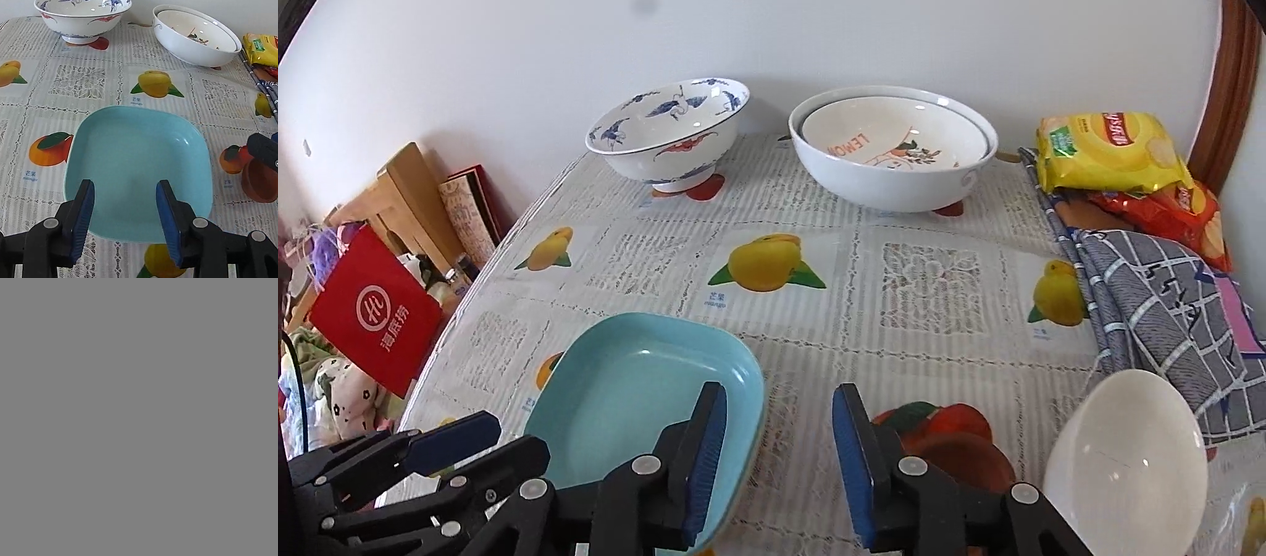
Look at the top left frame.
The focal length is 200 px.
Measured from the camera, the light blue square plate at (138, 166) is 221 mm away.
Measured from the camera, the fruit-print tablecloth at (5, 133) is 211 mm away.
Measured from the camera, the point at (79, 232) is 79 mm away.
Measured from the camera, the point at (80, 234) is 81 mm away.
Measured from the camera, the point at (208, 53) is 306 mm away.
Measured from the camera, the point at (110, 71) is 306 mm away.
